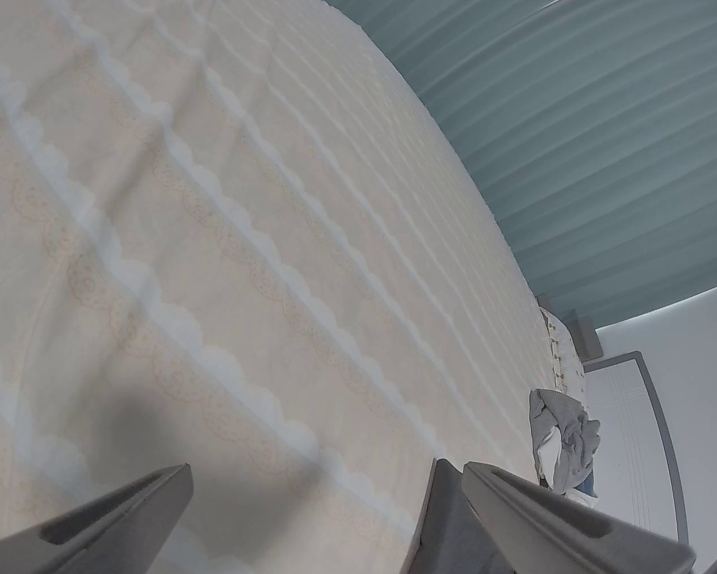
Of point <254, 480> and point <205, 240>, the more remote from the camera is point <205, 240>.
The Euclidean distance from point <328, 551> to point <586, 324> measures 204 centimeters.
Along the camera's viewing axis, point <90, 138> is 11 centimeters out.
